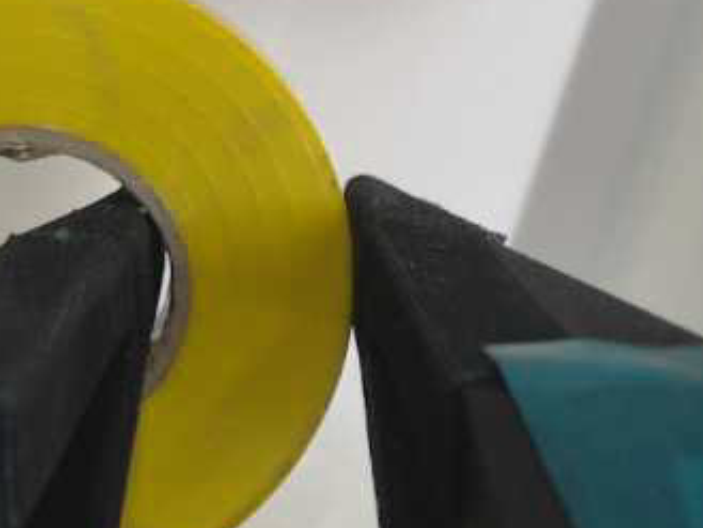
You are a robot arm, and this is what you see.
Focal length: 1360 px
How far away does the surface at (336, 78) sit from the point where this was shot? Roughly is fine. Tell me briefly.

Depth: 21 cm.

Calculate the distance from the surface at (336, 424) to the surface at (92, 80). Roughly is fine. Tell me briefly.

Around 10 cm, point to point.

Measure how far the surface at (488, 413) and the surface at (417, 319) are from each other. Roughly is fine. Tell me briefly.

About 2 cm, straight-line.

Report the depth value at the surface at (125, 101). Roughly is fine. Tell me briefly.

13 cm.

Give me the range from the camera to the surface at (398, 197). Roughly is fine. Tell me briefly.

Depth: 14 cm.

